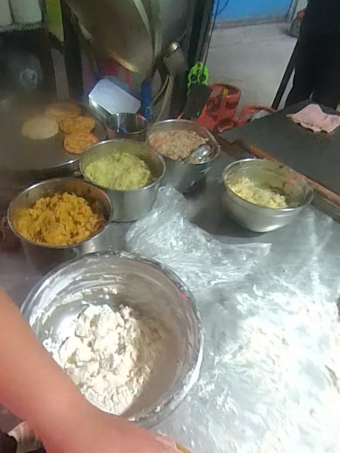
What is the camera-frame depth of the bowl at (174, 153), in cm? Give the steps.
Edge pixels: (183, 119), (183, 193)
True size parallel to the image plane ≈ 22.1 cm
Size in pixels = 193 − 119 = 74 px
Focal length ≈ 300 px
Distance = focal length × true size / size in pixels = 300 × 22.1 / 74 = 89.6 cm
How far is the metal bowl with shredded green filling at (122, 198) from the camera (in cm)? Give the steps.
Edge pixels: (80, 170), (165, 170)
True size parallel to the image plane ≈ 22.7 cm
Size in pixels = 165 − 80 = 85 px
Distance = focal length × true size / size in pixels = 300 × 22.7 / 85 = 80.1 cm
